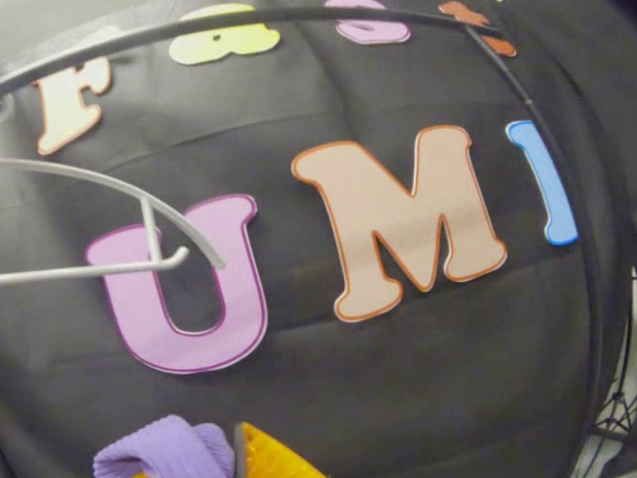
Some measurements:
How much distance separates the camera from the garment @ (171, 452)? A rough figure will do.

It's 8 cm away.

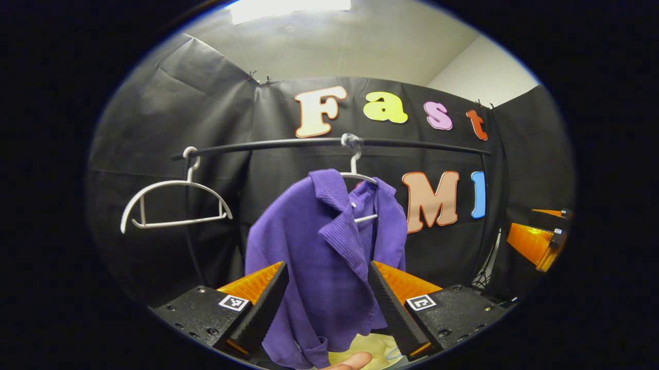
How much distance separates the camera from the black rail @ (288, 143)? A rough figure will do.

It's 27 cm away.

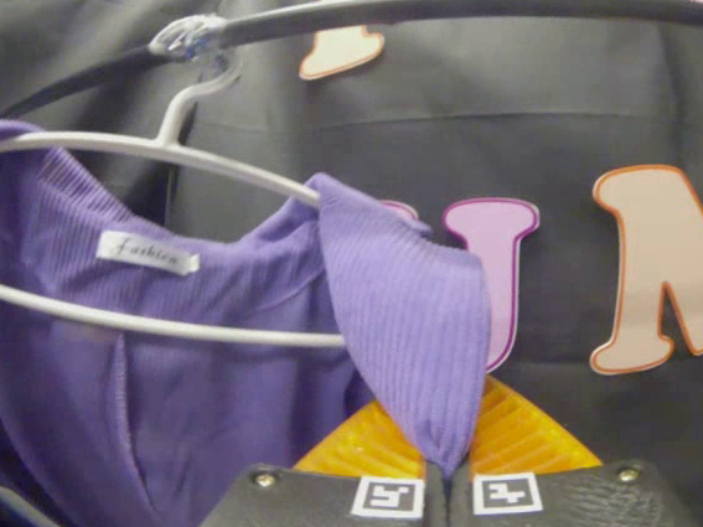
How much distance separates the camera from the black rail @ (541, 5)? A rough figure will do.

It's 14 cm away.

